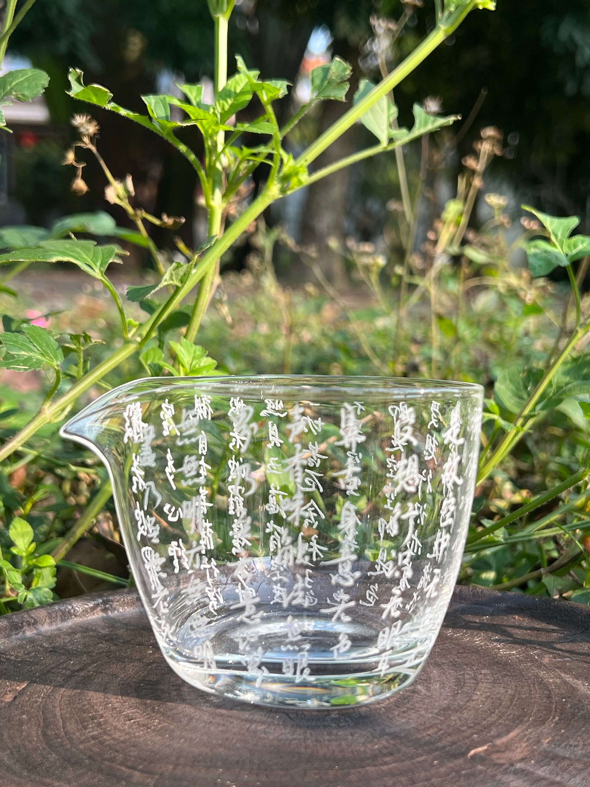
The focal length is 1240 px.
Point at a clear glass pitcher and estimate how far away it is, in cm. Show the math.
Pixel: (290, 524)
Edge pixels: (61, 433), (457, 568)
Apparent size = sqrt((457 - 61)^2 + (568 - 433)^2) = 418 px
True size: about 11.2 cm
Depth = focal length * true size / apparent size = 1240 * 11.2 / 418 = 33.2 cm
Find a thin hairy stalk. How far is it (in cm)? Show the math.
Pixel: (216, 183)
Edge pixels: (194, 339), (225, 18)
Apparent size = sqrt((225 - 194)^2 + (339 - 18)^2) = 322 px
True size: about 10.2 cm
Depth = focal length * true size / apparent size = 1240 * 10.2 / 322 = 39.3 cm
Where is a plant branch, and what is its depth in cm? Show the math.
Pixel: (83, 521)
Edge pixels: (55, 561), (110, 482)
Apparent size = sqrt((110 - 55)^2 + (561 - 482)^2) = 96 px
True size: about 3.4 cm
Depth = focal length * true size / apparent size = 1240 * 3.4 / 96 = 43.9 cm
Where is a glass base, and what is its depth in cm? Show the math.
Pixel: (296, 688)
Edge pixels: (173, 669), (407, 685)
Apparent size = sqrt((407 - 173)^2 + (685 - 669)^2) = 235 px
True size: about 6.1 cm
Depth = focal length * true size / apparent size = 1240 * 6.1 / 235 = 32.2 cm
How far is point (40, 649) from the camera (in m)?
0.361
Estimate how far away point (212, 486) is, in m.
0.335
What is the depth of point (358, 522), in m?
0.330
